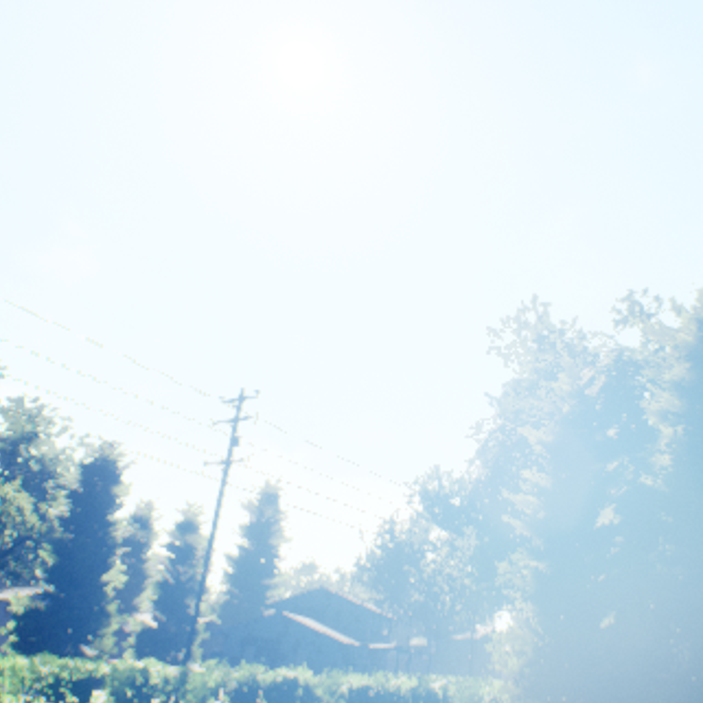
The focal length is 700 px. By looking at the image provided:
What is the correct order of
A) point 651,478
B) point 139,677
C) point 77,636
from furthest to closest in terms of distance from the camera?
point 77,636, point 139,677, point 651,478

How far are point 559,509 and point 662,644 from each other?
5016 millimetres

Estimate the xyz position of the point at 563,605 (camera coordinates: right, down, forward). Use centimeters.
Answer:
(620, 741, 1903)

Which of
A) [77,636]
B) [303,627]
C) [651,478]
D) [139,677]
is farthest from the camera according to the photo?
[303,627]

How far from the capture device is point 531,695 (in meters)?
18.9

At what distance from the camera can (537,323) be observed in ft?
126

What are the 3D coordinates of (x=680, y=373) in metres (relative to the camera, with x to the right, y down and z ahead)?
(9.81, 0.72, 19.30)

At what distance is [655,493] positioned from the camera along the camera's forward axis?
743 inches

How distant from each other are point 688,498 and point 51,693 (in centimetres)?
1786

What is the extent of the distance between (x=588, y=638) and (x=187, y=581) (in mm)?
54446

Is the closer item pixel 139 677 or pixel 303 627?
pixel 139 677

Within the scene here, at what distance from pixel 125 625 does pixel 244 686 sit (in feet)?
200

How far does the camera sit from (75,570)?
4903 cm

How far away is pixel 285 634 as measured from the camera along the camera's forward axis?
212 ft

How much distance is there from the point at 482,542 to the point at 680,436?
24262mm

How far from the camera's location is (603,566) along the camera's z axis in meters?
19.9

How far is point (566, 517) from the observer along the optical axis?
20987 mm

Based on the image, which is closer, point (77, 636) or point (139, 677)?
point (139, 677)

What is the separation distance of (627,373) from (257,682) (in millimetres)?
26509

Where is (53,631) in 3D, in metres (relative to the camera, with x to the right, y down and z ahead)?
(-17.92, 17.86, 47.34)

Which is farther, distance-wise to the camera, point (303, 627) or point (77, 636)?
point (303, 627)

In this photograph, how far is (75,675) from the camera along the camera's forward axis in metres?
21.2

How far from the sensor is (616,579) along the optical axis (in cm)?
1975
